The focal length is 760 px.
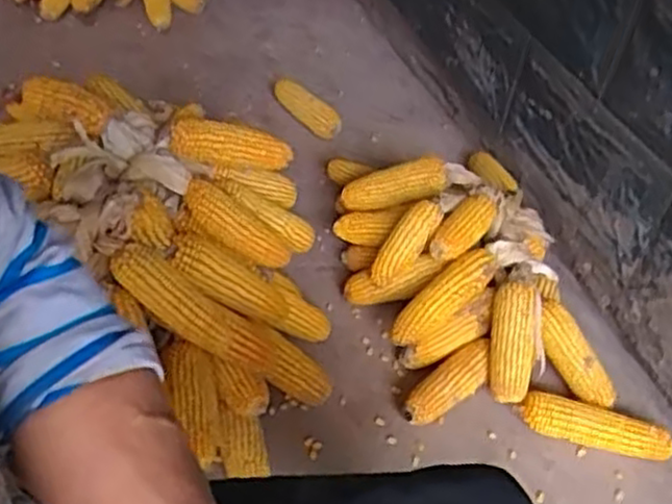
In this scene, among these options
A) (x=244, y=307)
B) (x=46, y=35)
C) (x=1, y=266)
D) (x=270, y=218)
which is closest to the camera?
(x=1, y=266)

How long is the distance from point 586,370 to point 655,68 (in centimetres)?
42.4

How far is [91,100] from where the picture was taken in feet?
3.161

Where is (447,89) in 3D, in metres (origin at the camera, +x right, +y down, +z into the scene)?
(0.237, -0.346, 1.612)

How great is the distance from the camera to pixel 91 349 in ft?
1.000

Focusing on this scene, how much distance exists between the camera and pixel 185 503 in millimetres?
287

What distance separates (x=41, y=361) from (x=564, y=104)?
3.460 feet

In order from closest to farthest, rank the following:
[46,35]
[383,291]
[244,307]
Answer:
[244,307]
[383,291]
[46,35]

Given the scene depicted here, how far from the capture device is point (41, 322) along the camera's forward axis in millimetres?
302

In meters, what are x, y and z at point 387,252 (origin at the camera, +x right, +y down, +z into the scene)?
(0.076, 0.001, 1.133)

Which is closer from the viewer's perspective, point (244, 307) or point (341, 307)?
point (244, 307)

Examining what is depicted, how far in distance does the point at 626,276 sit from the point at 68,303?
991 millimetres

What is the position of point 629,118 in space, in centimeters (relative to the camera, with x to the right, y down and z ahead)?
(41.8, -19.1, 107.3)

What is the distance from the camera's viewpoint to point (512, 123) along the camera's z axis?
4.527 ft

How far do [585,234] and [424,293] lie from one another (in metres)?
0.316

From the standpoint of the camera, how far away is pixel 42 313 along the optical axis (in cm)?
30.2

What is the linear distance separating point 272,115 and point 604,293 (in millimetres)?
756

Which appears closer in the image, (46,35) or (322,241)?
(322,241)

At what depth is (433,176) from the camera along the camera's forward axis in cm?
121.8

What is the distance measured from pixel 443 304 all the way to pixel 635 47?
44.4cm

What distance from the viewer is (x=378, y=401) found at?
1092 millimetres

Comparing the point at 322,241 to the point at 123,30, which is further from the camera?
the point at 123,30

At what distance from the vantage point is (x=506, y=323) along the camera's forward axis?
106.7 cm
